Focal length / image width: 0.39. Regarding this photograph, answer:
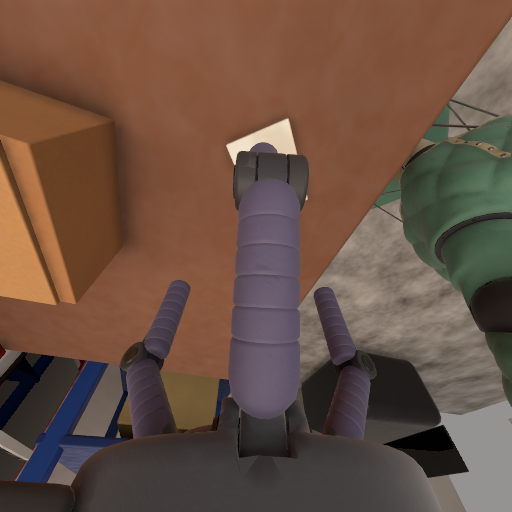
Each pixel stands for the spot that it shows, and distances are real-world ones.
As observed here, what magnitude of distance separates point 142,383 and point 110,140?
320mm

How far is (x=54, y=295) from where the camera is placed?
0.942 ft

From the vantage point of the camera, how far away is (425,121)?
0.286 meters

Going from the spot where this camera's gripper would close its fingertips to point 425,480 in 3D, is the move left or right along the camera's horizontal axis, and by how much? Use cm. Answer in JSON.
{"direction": "right", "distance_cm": 3.2}

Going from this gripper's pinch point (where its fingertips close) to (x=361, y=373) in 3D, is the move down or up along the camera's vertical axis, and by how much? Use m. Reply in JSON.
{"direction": "down", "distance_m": 0.056}

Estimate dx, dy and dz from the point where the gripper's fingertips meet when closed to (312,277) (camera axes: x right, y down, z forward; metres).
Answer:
(0.124, 0.046, 0.338)

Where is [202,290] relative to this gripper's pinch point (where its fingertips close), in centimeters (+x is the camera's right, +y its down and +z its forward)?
(-12.3, 7.9, 36.5)

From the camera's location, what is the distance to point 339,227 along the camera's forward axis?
1.277ft

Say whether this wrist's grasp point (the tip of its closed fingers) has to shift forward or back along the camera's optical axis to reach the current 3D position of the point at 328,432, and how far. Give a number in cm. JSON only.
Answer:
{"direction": "back", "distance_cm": 5.2}

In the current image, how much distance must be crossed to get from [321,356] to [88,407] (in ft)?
8.420

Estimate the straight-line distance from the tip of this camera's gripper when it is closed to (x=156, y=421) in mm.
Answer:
87

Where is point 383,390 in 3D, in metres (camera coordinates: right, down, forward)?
(1.221, 1.288, 2.059)

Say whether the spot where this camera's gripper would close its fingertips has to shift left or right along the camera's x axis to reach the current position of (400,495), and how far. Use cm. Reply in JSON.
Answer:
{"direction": "right", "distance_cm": 2.2}

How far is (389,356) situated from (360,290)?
1289 mm

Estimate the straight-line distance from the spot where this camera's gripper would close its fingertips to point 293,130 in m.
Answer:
0.241

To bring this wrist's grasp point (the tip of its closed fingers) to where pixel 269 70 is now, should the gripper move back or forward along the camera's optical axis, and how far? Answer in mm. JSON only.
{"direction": "forward", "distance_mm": 122}

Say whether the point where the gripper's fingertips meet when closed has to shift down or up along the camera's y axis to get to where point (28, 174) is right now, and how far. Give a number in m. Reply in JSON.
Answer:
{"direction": "up", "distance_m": 0.074}

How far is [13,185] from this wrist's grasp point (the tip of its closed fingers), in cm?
23.6

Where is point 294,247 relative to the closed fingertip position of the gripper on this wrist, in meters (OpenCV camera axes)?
(0.008, -0.003, -0.088)

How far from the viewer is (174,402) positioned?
93.2 cm
